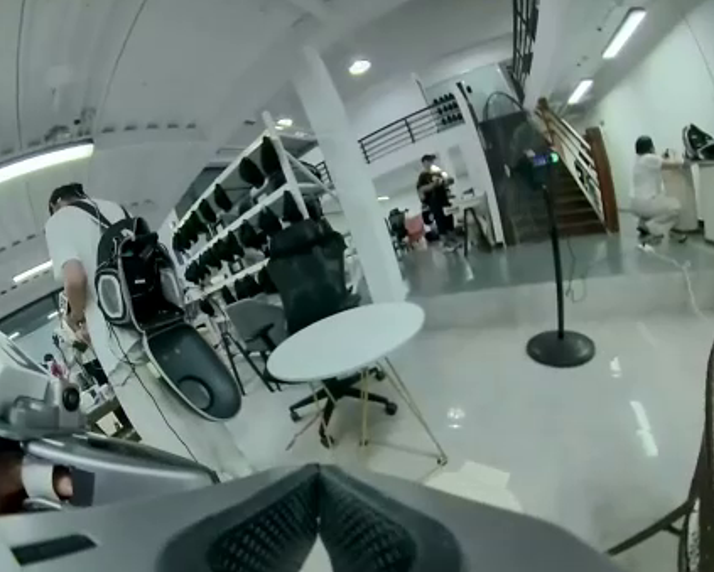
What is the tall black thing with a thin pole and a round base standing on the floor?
A standing fan
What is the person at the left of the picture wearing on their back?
It is a black backpack that is hanging open.
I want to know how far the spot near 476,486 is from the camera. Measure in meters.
0.39
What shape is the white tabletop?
Round
